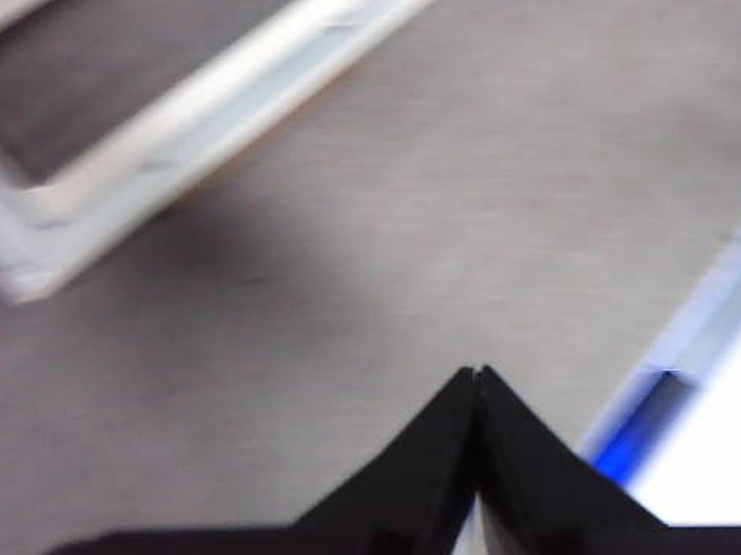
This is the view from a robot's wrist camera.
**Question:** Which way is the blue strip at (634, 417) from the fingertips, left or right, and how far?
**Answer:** Right by 8.3 cm

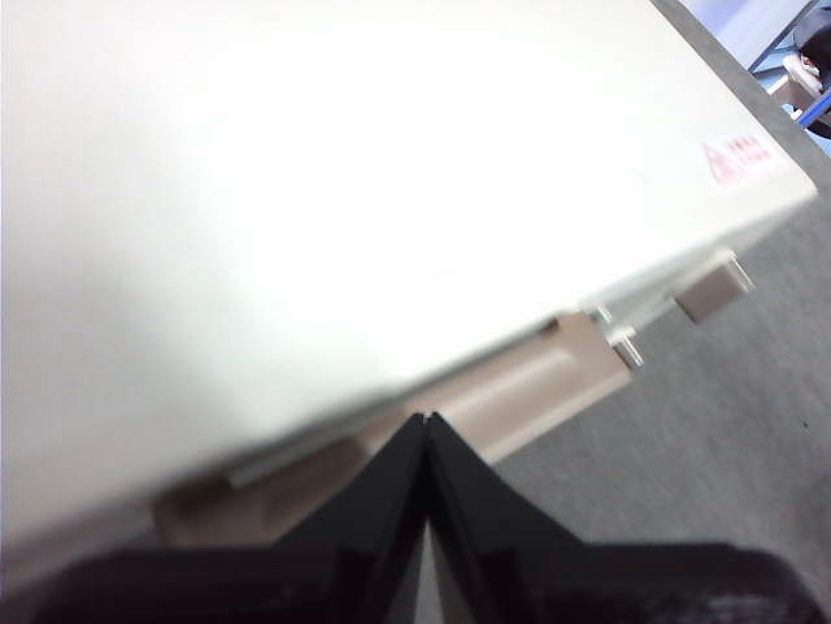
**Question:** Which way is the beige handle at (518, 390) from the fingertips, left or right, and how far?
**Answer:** Right by 2.6 cm

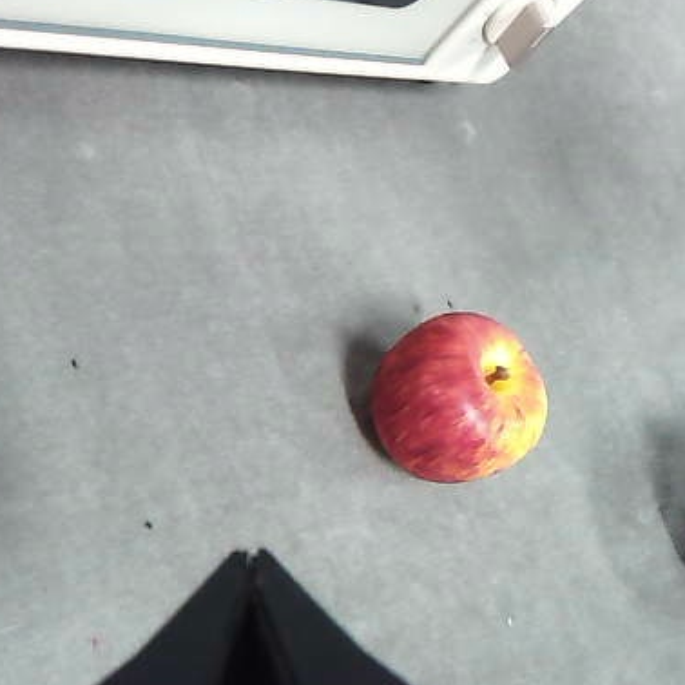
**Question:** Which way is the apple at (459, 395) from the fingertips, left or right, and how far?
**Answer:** Right by 8.9 cm

